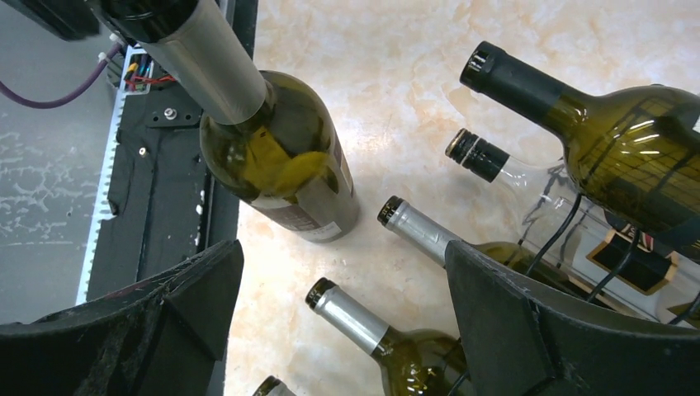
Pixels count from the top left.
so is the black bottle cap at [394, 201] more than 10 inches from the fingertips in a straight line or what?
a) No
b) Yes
a)
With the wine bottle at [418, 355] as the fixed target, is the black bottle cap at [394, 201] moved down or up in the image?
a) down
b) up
a)
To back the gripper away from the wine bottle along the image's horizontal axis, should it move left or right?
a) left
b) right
a)
